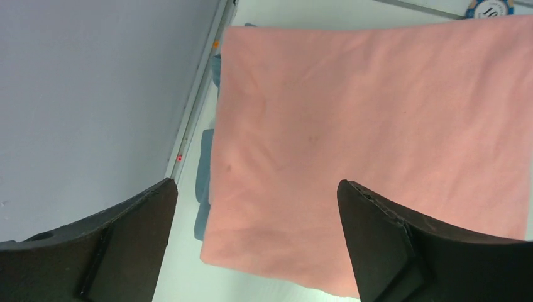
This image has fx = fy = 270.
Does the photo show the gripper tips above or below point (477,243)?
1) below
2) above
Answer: 2) above
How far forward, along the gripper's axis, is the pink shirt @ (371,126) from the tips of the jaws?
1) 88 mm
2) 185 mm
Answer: 1) 88 mm
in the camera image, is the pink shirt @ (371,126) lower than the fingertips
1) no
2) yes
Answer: 1) no
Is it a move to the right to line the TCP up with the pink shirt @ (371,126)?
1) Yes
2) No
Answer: 1) Yes
